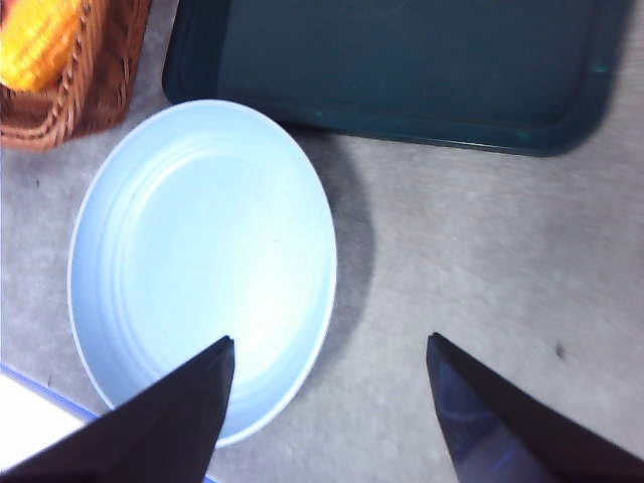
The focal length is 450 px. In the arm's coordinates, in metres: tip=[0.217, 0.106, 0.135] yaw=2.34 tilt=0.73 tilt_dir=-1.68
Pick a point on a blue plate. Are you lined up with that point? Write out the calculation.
Blue plate: pixel (204, 236)
Where the gripper would land if lowered vertically: (443, 336)
Gap right in the picture ~ -0.150 m
Gap up in the picture ~ 0.058 m
Picture right, in the arm's axes = (cos(yaw), sin(yaw)) = (cos(2.34), sin(2.34)) = (-0.696, 0.718)
Picture up, in the arm's axes = (-sin(yaw), cos(yaw)) = (-0.718, -0.696)
Move = gap right * picture right + gap up * picture up = -0.150 * (-0.696, 0.718) + 0.058 * (-0.718, -0.696) = (0.063, -0.148) m
Target = tip + move = (0.217, 0.106) + (0.063, -0.148) = (0.280, -0.042) m
Length of the move = sqrt(0.063**2 + (-0.148)**2) = 0.161 m
Lined up (within 0.02 m)? 0.161 >= 0.02, so no
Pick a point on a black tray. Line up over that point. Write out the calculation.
Black tray: pixel (510, 75)
Where the gripper would land if lowered vertically: (443, 336)
Gap right in the picture ~ 0.036 m
Gap up in the picture ~ 0.124 m
Picture right, in the arm's axes = (cos(yaw), sin(yaw)) = (cos(2.34), sin(2.34)) = (-0.696, 0.718)
Picture up, in the arm's axes = (-sin(yaw), cos(yaw)) = (-0.718, -0.696)
Move = gap right * picture right + gap up * picture up = 0.036 * (-0.696, 0.718) + 0.124 * (-0.718, -0.696) = (-0.114, -0.060) m
Target = tip + move = (0.217, 0.106) + (-0.114, -0.060) = (0.103, 0.046) m
Length of the move = sqrt((-0.114)**2 + (-0.060)**2) = 0.129 m
Lined up to begin with (within 0.02 m)? 0.129 >= 0.02, so no
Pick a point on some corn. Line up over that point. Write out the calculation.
Corn: pixel (38, 27)
Where the gripper would land if lowered vertically: (443, 336)
Gap right in the picture ~ -0.234 m
Gap up in the picture ~ 0.189 m
Picture right, in the arm's axes = (cos(yaw), sin(yaw)) = (cos(2.34), sin(2.34)) = (-0.696, 0.718)
Picture up, in the arm's axes = (-sin(yaw), cos(yaw)) = (-0.718, -0.696)
Move = gap right * picture right + gap up * picture up = -0.234 * (-0.696, 0.718) + 0.189 * (-0.718, -0.696) = (0.027, -0.300) m
Target = tip + move = (0.217, 0.106) + (0.027, -0.300) = (0.244, -0.194) m
Length of the move = sqrt(0.027**2 + (-0.300)**2) = 0.301 m
Lined up to begin with (within 0.02 m)? 0.301 >= 0.02, so no
